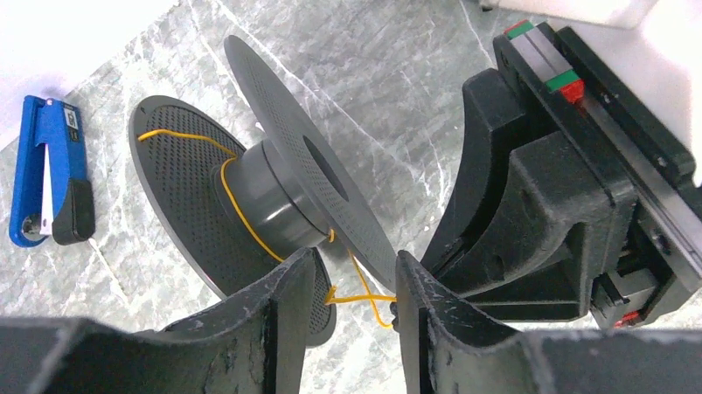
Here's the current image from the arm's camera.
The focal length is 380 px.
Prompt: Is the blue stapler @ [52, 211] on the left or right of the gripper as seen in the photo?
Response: Left.

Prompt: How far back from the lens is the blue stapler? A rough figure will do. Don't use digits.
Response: Three hundred seventy-six millimetres.

